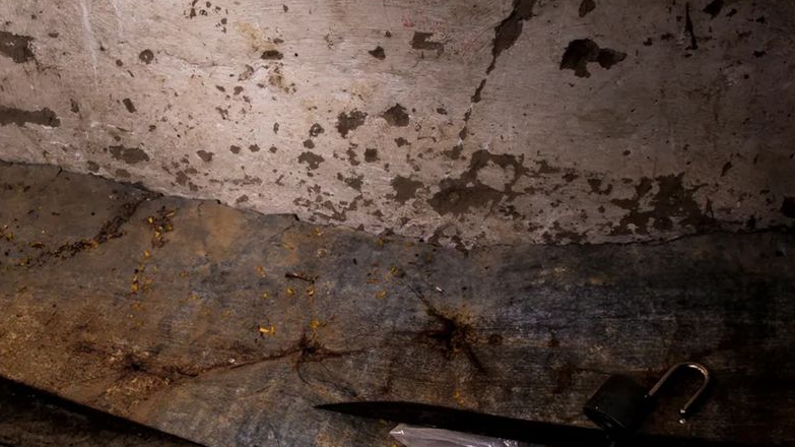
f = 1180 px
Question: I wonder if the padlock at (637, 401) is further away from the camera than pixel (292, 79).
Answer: No

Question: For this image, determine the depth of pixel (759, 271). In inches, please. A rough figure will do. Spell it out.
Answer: Twenty-nine inches

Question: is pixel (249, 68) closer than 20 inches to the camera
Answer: No

